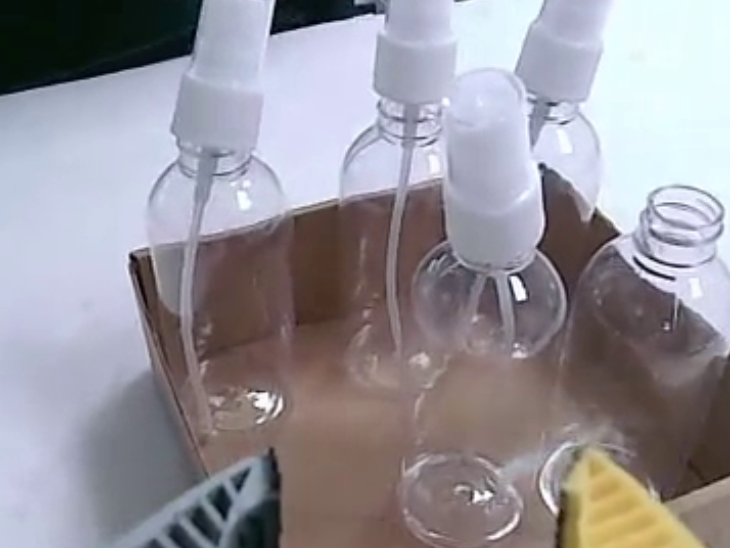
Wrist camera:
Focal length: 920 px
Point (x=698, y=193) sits 234 mm from the camera.
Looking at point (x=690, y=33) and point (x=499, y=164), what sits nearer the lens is point (x=499, y=164).
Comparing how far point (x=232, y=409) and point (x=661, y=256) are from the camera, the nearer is point (x=661, y=256).
